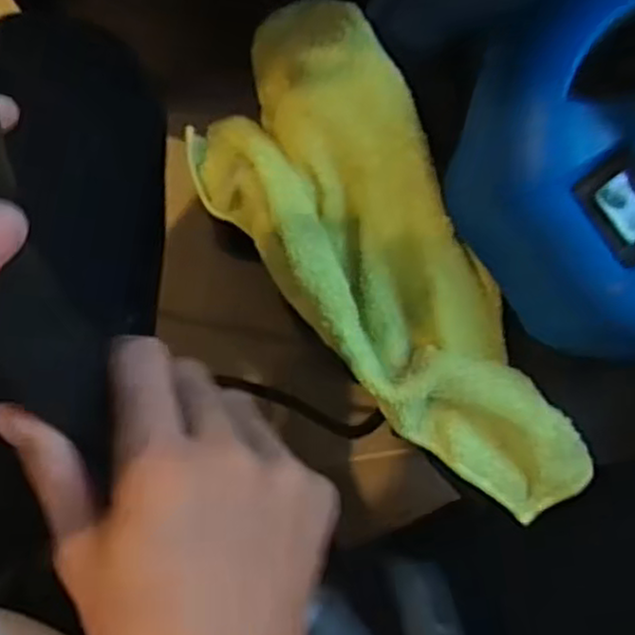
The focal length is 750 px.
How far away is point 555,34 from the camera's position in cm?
31.4

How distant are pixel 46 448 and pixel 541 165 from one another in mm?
226

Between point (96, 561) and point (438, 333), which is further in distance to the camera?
point (438, 333)

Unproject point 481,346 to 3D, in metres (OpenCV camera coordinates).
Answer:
(0.081, 0.015, 0.372)

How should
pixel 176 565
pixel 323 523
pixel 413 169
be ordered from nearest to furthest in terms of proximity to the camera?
pixel 176 565 < pixel 323 523 < pixel 413 169

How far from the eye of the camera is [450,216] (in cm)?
35.5

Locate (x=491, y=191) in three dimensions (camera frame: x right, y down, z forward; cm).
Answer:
(7.6, -5.6, 33.0)

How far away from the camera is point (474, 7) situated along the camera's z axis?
1.132ft

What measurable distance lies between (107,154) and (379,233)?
19.3 cm

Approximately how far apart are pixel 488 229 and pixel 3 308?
290mm

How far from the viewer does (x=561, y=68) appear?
307 mm

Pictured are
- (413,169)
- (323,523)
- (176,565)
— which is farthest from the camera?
(413,169)

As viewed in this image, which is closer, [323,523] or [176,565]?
[176,565]

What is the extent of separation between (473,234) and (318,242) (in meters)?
0.074

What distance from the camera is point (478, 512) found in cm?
42.0

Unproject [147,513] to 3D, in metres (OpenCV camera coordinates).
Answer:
(-0.057, 0.066, 0.251)

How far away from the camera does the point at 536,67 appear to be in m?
0.315

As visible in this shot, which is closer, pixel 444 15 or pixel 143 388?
pixel 143 388

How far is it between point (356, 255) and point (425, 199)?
0.154ft

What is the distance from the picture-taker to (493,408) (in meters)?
0.368

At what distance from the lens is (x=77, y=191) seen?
457 mm

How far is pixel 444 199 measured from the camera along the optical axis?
0.356m

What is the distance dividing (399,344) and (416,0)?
0.170m
